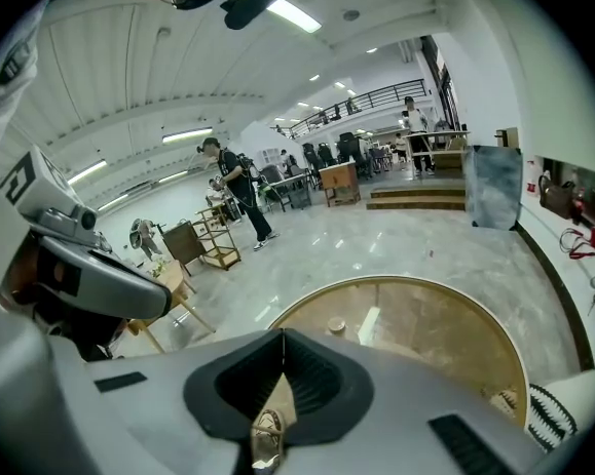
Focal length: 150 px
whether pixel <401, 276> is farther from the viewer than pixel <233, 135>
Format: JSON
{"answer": false}
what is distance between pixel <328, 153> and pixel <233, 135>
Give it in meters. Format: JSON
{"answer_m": 2.83}
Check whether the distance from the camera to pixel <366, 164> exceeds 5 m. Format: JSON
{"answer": false}
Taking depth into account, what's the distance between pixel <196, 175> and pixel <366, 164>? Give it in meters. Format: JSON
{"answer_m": 5.20}
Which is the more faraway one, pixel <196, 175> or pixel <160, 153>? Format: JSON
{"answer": "pixel <196, 175>"}
